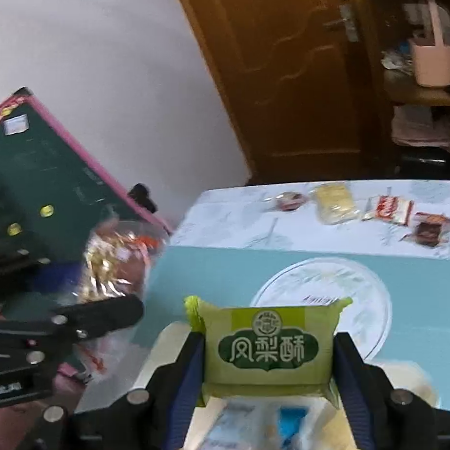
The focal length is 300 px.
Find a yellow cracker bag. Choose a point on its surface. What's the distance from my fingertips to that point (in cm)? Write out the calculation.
Where the fingertips would meet: pixel (271, 343), depth ~ 12.9 cm
Yellow cracker bag: pixel (333, 202), depth ~ 50.7 cm
Forward = object depth - fingertip depth = 50.7 - 12.9 = 37.8 cm
Right of the fingertips ~ 11.3 cm
Down from the fingertips ~ -14.0 cm
Straight-line distance = sqrt(forward**2 + right**2 + down**2) = sqrt(37.8**2 + 11.3**2 + (-14.0)**2) = 41.9 cm
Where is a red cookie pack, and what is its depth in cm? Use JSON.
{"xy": [387, 209], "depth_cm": 47.1}
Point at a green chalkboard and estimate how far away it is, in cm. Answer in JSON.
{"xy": [53, 188], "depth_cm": 62.1}
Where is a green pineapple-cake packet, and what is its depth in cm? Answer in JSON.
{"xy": [268, 345], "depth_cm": 10.9}
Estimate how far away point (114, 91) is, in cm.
91.3
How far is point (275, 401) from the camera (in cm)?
30.9
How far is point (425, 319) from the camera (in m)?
0.340
